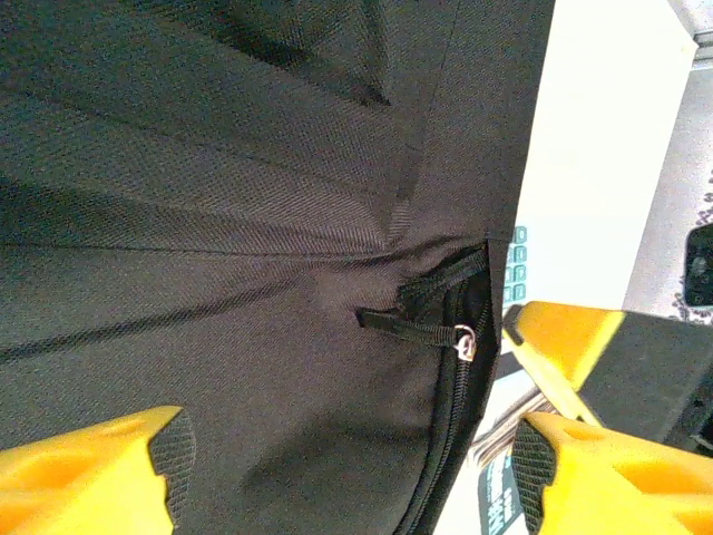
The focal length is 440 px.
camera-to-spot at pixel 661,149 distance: 0.573 m
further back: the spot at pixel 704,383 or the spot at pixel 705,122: the spot at pixel 705,122
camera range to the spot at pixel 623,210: 0.540 m
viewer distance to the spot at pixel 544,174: 0.413 m
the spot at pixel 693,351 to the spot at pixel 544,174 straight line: 0.290 m
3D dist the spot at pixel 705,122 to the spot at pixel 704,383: 0.647 m
